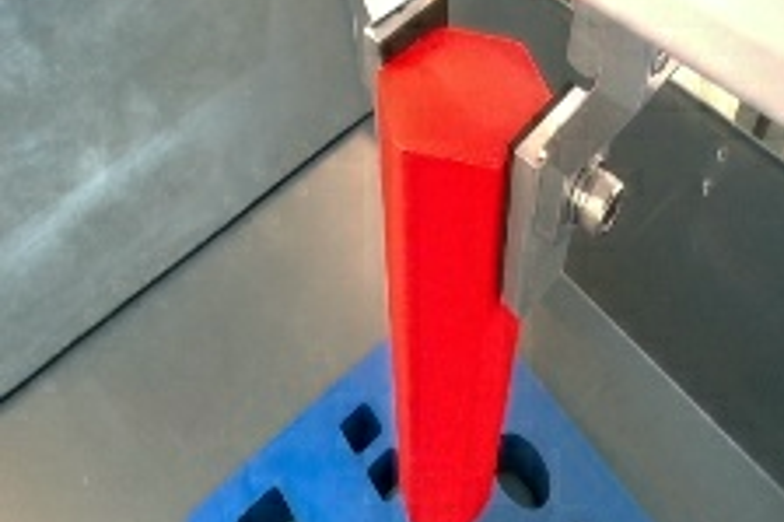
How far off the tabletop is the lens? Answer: It's 390 mm up.
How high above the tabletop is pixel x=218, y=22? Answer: Its height is 93 mm.
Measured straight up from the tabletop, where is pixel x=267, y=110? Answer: It's 40 mm up.
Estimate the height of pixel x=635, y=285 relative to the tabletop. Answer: It's 40 mm up.
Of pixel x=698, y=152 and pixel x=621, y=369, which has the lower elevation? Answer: Pixel x=621, y=369 is lower.
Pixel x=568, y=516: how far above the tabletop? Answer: It's 50 mm up.
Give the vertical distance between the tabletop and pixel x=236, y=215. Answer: Its height is 0 mm.
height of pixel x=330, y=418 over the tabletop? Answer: It's 50 mm up.
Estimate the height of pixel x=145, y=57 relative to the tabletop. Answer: Its height is 98 mm.
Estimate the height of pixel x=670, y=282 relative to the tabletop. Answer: Its height is 61 mm.
